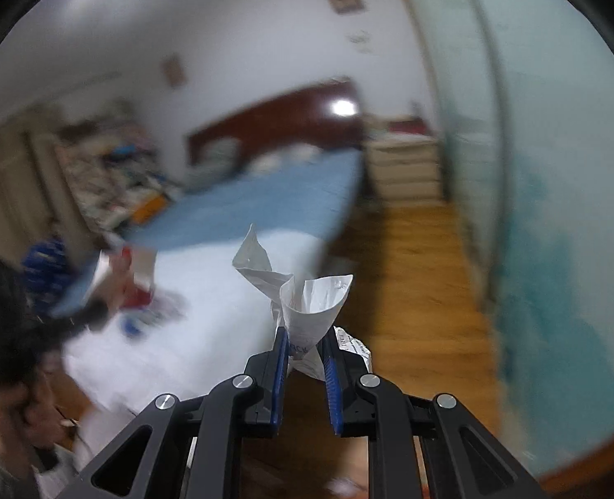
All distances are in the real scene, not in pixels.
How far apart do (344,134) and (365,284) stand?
1.277 metres

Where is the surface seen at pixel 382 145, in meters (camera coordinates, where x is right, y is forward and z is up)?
(0.534, 1.644, 0.749)

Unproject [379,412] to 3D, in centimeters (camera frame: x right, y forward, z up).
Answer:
(2.1, 5.9, -4.7)

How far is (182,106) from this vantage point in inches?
87.32

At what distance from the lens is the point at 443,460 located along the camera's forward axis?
4.1 centimetres

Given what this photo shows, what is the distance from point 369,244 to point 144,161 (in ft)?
8.807

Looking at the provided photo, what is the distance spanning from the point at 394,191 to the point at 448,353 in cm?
130.1

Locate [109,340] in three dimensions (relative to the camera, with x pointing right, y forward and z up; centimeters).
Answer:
(-57.2, 52.6, -25.0)

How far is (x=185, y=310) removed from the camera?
56.5cm

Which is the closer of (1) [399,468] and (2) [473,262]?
(1) [399,468]

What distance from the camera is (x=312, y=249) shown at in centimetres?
77.1

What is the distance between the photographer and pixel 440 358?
0.778m

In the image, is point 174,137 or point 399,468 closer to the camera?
point 399,468

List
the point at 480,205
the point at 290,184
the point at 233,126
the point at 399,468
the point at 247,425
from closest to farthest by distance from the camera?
the point at 399,468
the point at 247,425
the point at 480,205
the point at 290,184
the point at 233,126

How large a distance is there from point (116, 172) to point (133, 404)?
266.8cm

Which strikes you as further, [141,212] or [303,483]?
[141,212]

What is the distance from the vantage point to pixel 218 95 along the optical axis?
6.826 ft

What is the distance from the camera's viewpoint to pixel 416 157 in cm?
160.3

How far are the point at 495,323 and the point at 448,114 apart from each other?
46.37 inches

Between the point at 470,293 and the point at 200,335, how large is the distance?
3.602 ft

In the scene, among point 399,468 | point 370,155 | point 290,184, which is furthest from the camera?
point 370,155

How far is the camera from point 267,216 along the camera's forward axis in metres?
0.990

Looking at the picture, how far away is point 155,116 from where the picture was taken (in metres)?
2.341
